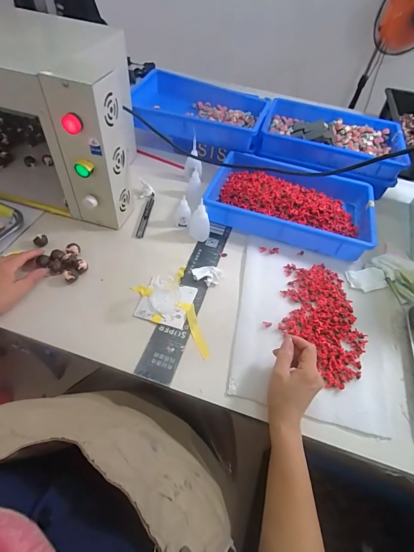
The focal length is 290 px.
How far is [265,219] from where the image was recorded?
61.7 cm

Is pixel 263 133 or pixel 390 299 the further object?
pixel 263 133

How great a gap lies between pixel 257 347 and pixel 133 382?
0.676 feet

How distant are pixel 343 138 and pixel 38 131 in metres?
0.84

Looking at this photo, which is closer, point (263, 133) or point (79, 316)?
point (79, 316)

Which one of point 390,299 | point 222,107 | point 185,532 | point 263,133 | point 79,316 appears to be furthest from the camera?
point 222,107

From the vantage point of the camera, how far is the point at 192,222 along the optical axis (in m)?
0.61

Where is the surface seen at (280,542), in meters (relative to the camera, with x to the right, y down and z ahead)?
(0.083, 0.301, 0.327)

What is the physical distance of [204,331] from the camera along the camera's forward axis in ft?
1.66

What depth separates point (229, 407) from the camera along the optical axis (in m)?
0.43

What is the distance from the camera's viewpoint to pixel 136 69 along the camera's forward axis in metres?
1.16

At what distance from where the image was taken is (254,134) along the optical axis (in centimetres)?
73.1

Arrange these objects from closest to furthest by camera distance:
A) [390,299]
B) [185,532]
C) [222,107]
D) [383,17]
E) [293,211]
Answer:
1. [185,532]
2. [390,299]
3. [293,211]
4. [222,107]
5. [383,17]

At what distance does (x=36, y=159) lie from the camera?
0.73 metres

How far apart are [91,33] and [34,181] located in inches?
14.00

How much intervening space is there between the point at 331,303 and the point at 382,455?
24.2 cm

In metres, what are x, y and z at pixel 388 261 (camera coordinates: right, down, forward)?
(0.386, -0.032, 0.617)

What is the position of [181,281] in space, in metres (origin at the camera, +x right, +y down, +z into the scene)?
(-0.048, 0.011, 0.562)

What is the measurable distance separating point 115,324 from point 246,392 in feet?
0.80

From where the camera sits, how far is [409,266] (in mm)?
595

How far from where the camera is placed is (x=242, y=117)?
0.83 meters

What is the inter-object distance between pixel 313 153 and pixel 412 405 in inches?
23.47
